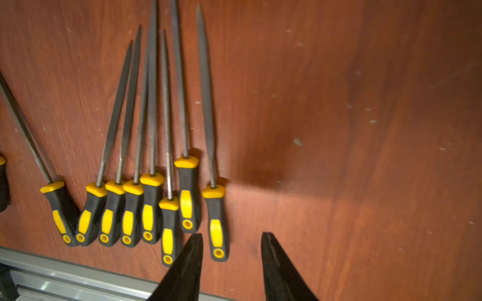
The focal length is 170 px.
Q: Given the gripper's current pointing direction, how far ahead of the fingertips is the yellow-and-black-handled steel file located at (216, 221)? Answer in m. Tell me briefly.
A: Still 0.032 meters.
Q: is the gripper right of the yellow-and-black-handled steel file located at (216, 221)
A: yes
